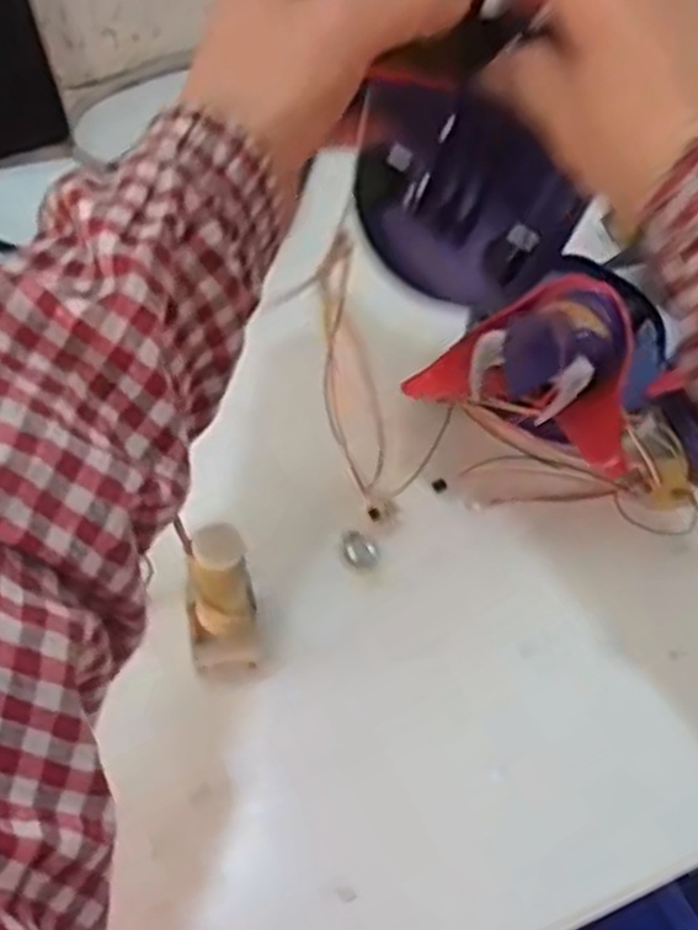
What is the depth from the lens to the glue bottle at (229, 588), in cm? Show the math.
Edges: (215, 522), (230, 673)
Real size parallel to the image plane: about 6.7 cm
Size in pixels = sqrt((230 - 215)^2 + (673 - 522)^2) = 152 px
Focal length: about 920 px
Depth = focal length * real size / size in pixels = 920 * 6.7 / 152 = 40.6 cm
